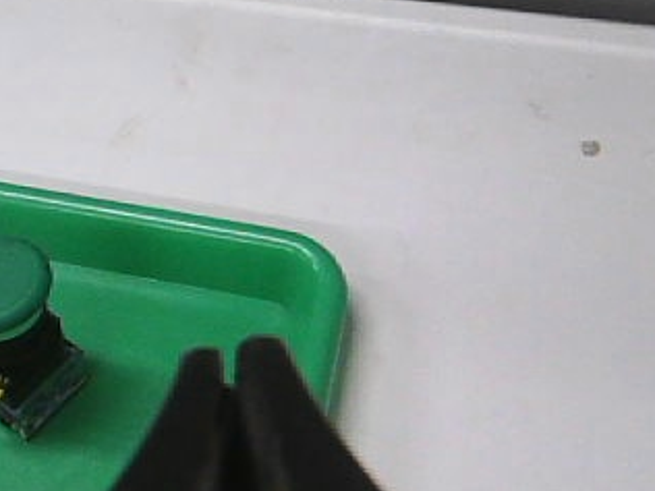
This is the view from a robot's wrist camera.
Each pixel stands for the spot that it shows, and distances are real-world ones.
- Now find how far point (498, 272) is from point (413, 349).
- My estimate is 55 mm.
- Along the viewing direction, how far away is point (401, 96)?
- Estimated at 508 mm.
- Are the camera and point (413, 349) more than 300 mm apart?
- yes
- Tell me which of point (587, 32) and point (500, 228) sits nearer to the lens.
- point (500, 228)
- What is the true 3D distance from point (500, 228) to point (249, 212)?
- It's about 110 mm.
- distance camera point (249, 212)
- Somewhere near 458 mm.
